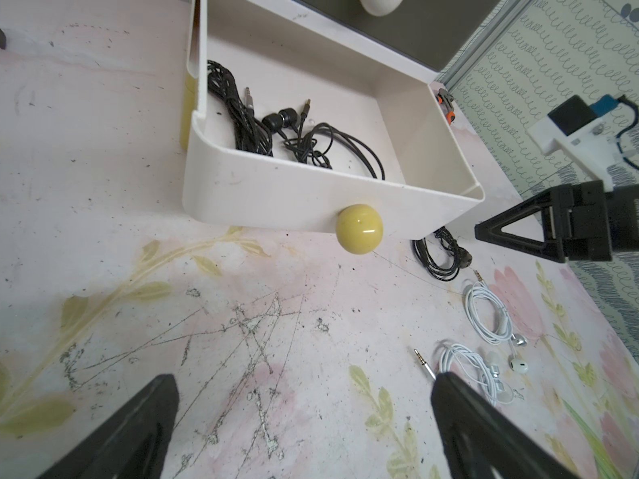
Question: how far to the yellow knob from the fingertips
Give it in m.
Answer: 0.088 m.

